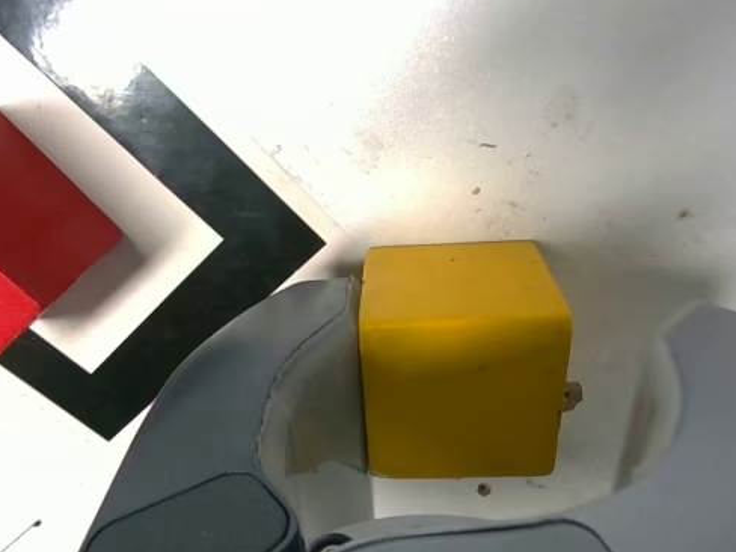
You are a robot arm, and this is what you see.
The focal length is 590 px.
Actual length of the yellow block, please.

0.053 m

Quick one: is the yellow block under 0.02 m wide? (yes/no)

no

distance camera the yellow block

0.105 m

